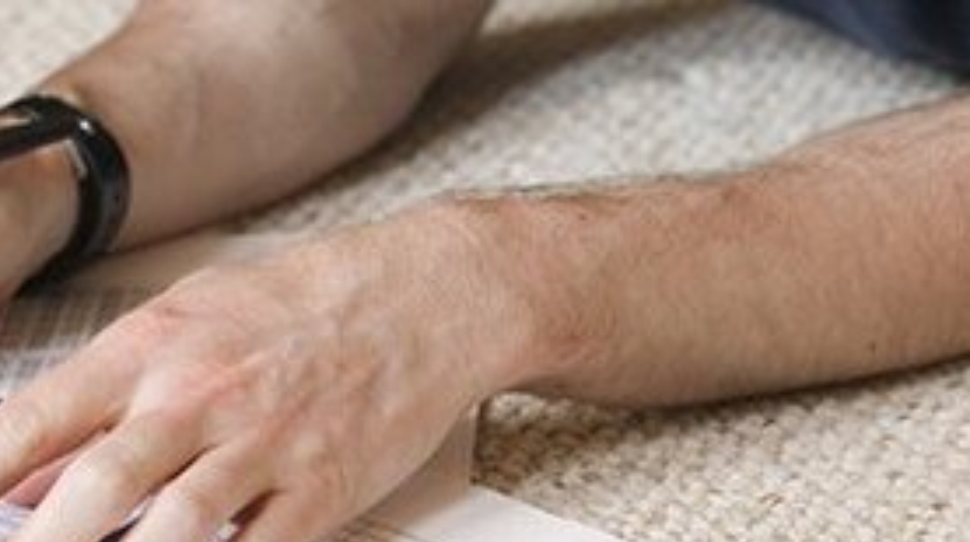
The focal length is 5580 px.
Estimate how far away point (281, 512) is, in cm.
140.2
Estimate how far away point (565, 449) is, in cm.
151.0
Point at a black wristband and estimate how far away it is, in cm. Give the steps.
Location: (89, 183)
Endpoints: (75, 106), (92, 260)
Apparent size = √((92 - 75)² + (260 - 106)²) = 155 px
Real size ≈ 4.5 cm
Distance = focal length · real size / apparent size = 5580 · 4.5 / 155 = 162.0 cm
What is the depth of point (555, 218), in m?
1.51
